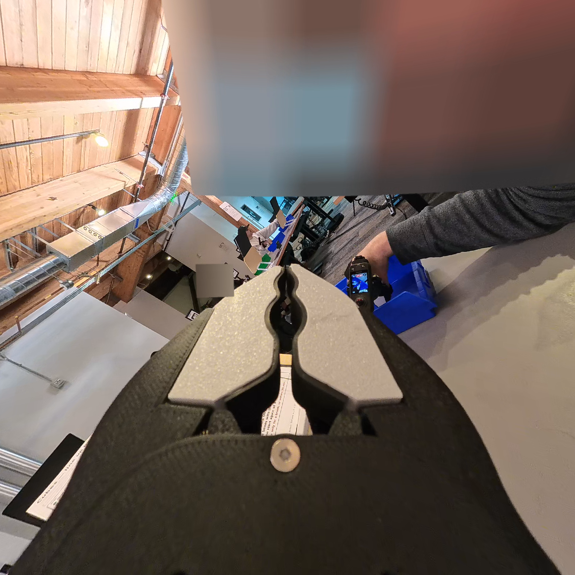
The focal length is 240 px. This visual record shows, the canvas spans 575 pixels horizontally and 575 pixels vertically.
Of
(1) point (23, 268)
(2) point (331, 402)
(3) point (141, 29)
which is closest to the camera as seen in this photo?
(2) point (331, 402)

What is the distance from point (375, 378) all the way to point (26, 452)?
4683 mm

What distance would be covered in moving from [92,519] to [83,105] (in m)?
3.447

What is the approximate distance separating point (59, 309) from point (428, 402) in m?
5.346

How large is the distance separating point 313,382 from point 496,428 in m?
0.404

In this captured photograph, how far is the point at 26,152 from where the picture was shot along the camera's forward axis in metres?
2.507

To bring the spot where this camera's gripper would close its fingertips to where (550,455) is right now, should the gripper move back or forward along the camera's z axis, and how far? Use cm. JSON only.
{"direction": "forward", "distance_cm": 12.6}

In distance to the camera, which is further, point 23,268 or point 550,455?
point 23,268

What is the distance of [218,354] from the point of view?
75mm

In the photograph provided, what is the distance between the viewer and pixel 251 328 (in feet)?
0.279

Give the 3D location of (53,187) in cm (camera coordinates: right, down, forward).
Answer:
(-284.7, -121.7, 293.1)

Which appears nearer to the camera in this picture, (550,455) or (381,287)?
(550,455)

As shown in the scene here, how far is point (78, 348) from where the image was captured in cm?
376.0

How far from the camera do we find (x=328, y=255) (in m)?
3.760

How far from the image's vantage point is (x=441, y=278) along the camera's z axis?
1.817ft

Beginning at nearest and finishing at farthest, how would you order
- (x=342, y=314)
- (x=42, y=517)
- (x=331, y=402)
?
(x=331, y=402) → (x=342, y=314) → (x=42, y=517)

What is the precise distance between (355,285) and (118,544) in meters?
0.498

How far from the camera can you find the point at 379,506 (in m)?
0.042

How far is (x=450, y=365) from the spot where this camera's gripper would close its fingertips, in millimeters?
422

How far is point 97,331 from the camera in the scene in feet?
13.282

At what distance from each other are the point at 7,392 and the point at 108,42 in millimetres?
4313

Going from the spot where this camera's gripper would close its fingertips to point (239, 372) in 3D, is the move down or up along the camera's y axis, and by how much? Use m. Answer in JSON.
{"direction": "down", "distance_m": 0.035}

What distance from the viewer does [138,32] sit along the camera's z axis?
2756 millimetres

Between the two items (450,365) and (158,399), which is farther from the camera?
(450,365)

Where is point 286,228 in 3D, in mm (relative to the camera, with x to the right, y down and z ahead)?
(-17, -983, 4009)

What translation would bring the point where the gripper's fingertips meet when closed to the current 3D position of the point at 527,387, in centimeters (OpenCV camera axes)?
(31.8, 14.2, 17.7)

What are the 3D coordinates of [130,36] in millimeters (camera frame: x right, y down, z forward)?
(-1755, -2804, 2691)
